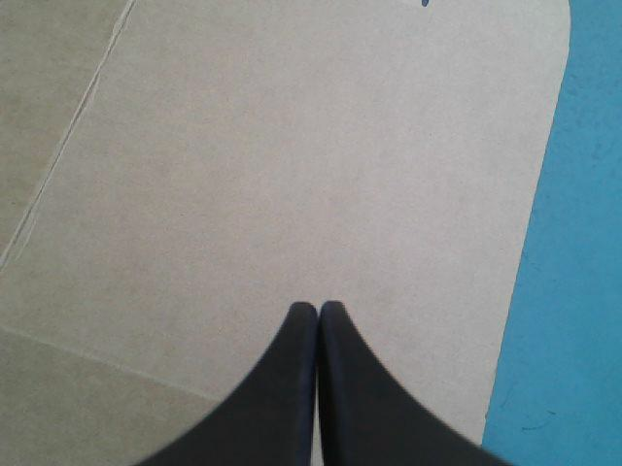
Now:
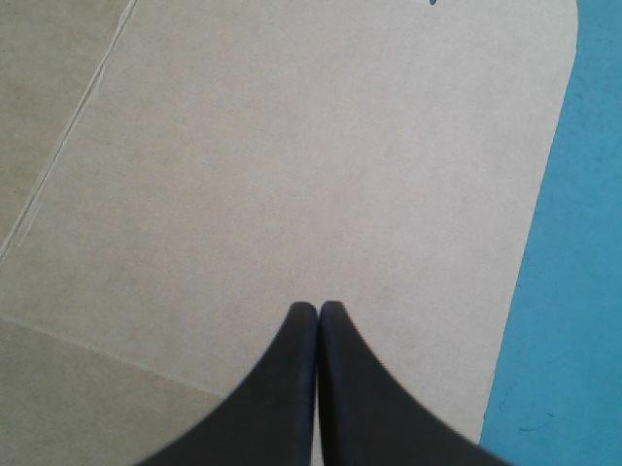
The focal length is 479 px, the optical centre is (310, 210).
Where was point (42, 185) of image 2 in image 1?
[39, 196]
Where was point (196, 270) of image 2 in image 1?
[195, 276]
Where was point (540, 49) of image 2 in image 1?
[533, 47]
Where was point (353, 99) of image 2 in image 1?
[347, 102]
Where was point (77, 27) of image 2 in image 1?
[71, 38]
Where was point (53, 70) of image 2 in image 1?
[49, 81]
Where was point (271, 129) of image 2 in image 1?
[267, 134]
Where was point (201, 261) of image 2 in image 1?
[200, 268]
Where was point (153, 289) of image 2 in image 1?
[152, 297]
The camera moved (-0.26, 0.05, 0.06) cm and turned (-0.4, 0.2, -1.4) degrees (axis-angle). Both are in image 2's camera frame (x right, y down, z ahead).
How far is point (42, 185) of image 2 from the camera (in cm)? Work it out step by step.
Match in image 1: (39, 196)
Lens distortion: small
Without the rotation = (39, 196) rotated by (0.4, -0.2, 1.4) degrees = (37, 186)
Disparity in x = 37 - 42 = -5 px, too small to triangulate
Depth by eye ~ 28.4 cm
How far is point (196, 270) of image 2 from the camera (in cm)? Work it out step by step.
Match in image 1: (195, 276)
Lens distortion: small
Without the rotation = (195, 276) rotated by (0.4, -0.2, 1.4) degrees = (192, 270)
Disparity in x = 192 - 196 = -4 px, too small to triangulate
Depth by eye ~ 27.8 cm
